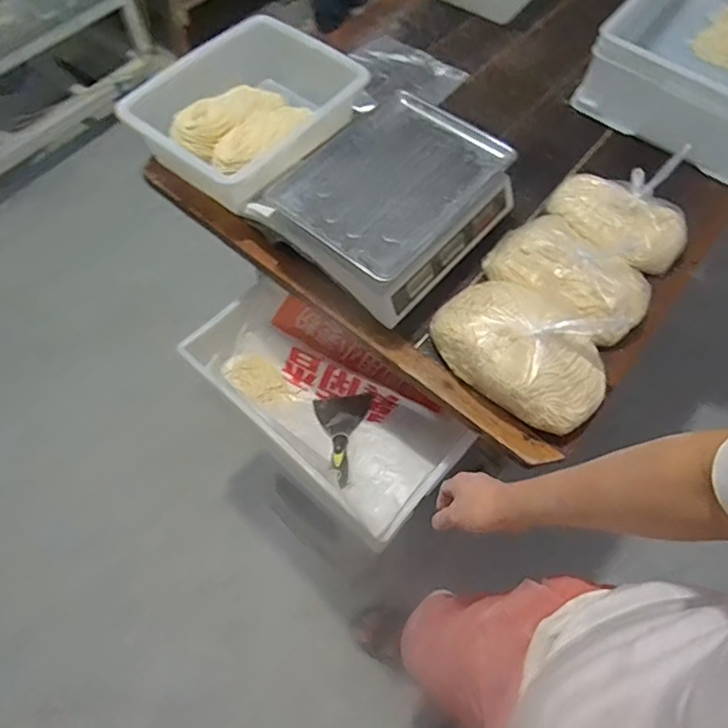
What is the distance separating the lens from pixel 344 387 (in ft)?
3.449

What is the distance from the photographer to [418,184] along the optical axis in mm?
830

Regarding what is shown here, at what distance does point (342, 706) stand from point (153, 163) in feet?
4.121

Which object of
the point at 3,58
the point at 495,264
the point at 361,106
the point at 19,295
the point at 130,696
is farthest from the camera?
the point at 19,295

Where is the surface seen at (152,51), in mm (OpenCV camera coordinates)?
(-821, -1214, 2076)

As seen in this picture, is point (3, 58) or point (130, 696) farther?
point (3, 58)

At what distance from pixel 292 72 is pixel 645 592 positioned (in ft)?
3.438

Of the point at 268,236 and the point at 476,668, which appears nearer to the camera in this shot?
the point at 476,668

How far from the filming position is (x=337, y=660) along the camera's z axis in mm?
1301

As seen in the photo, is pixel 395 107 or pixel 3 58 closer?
pixel 395 107

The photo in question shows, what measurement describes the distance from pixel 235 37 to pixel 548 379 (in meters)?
0.872

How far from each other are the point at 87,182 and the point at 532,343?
6.873ft

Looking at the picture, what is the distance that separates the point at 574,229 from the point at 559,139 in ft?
0.932

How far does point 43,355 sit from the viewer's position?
2028 mm

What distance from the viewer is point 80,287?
2176mm

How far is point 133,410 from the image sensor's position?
7.136 ft

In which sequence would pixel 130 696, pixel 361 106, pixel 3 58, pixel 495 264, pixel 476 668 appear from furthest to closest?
pixel 3 58
pixel 130 696
pixel 361 106
pixel 495 264
pixel 476 668

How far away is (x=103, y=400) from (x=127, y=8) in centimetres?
146.6

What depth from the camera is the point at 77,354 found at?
2.130m

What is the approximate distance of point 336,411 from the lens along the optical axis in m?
1.016

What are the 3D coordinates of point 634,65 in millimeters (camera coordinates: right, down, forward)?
(494, -545, 974)

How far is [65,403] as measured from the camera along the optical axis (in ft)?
6.610

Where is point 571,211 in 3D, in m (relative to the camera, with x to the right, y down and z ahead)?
(0.350, -0.258, 0.902)
